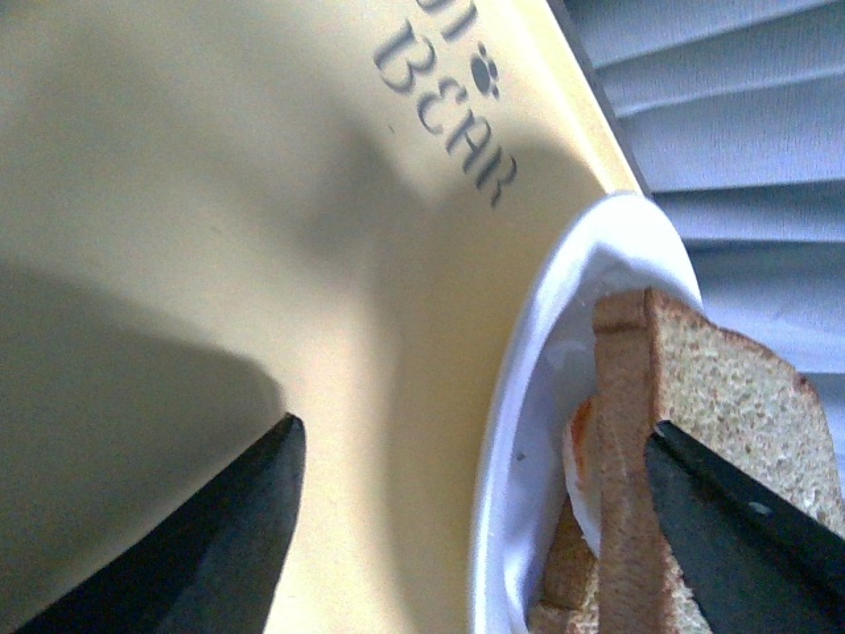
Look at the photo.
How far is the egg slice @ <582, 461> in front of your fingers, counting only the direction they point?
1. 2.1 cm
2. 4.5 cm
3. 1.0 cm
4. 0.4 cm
2. 4.5 cm
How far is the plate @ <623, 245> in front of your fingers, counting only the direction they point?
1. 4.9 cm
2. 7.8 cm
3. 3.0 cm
2. 7.8 cm
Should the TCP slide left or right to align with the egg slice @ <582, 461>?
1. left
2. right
2. right
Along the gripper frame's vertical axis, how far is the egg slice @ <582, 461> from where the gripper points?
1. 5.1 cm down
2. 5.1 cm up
1. 5.1 cm down
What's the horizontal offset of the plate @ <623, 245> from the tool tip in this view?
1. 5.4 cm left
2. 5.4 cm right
2. 5.4 cm right
